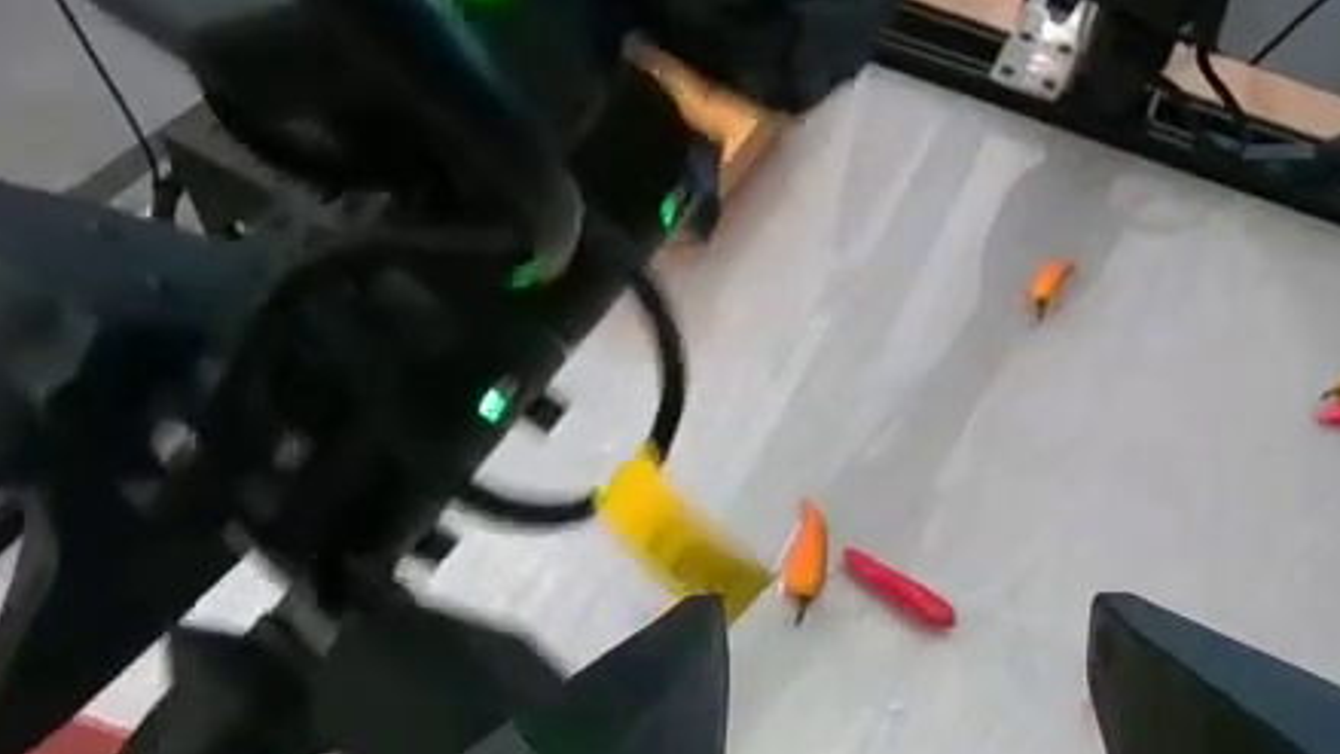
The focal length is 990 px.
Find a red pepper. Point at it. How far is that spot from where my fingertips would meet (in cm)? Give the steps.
Where the fingertips would meet: at (905, 656), depth ≈ 11.0 cm
Red pepper: at (889, 584), depth ≈ 44.7 cm
Forward = object depth - fingertip depth = 44.7 - 11.0 = 33.7 cm
Right of the fingertips ≈ 2.4 cm
Down from the fingertips ≈ 2.6 cm
Distance = sqrt(forward^2 + right^2 + down^2) = sqrt(33.7^2 + 2.4^2 + 2.6^2) = 33.9 cm
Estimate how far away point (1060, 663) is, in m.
0.444
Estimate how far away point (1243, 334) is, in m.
0.595
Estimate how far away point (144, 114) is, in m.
1.318
